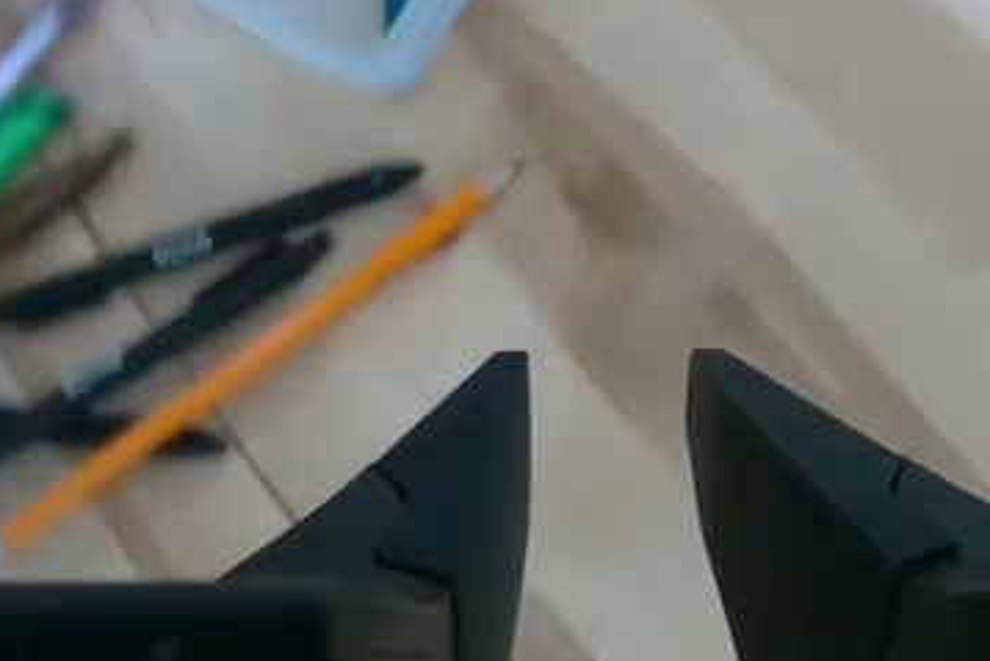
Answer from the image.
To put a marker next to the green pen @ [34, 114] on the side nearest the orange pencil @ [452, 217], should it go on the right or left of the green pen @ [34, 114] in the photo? right
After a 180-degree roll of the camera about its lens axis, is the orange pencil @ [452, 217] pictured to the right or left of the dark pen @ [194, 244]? left
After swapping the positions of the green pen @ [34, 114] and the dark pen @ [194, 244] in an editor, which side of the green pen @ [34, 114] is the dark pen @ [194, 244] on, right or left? left
